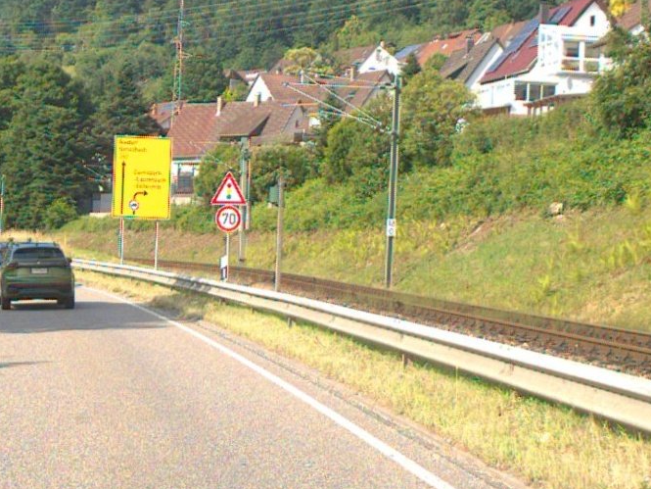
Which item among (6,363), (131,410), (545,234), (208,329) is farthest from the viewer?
(545,234)

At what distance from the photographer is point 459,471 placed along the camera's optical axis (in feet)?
34.1

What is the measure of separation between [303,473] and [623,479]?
2.21 m

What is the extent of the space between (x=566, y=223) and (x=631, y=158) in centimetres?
273

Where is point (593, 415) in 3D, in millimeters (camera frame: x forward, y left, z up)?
(10573, -1732, -1058)

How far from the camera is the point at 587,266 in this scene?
42.3 m

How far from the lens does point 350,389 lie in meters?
15.6

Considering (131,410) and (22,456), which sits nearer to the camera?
(22,456)

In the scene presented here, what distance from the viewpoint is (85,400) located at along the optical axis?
47.6ft

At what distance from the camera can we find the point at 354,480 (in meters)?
9.99

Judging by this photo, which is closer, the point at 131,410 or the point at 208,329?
the point at 131,410

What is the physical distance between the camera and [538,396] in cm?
1171

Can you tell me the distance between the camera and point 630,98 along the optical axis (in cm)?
5265

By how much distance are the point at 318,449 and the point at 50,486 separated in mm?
2385

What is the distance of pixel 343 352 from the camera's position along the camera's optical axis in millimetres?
18070

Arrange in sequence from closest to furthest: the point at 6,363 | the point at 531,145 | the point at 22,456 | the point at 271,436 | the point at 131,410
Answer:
the point at 22,456 < the point at 271,436 < the point at 131,410 < the point at 6,363 < the point at 531,145

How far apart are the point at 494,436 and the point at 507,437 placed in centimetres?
21

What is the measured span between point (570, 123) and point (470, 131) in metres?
15.4

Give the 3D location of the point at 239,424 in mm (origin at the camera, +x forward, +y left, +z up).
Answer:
(12595, 688, -1371)

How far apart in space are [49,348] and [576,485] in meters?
13.0

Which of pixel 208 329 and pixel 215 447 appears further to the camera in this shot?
pixel 208 329

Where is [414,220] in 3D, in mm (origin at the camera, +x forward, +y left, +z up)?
(73225, -3990, 1049)

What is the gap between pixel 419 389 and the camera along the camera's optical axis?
46.5ft
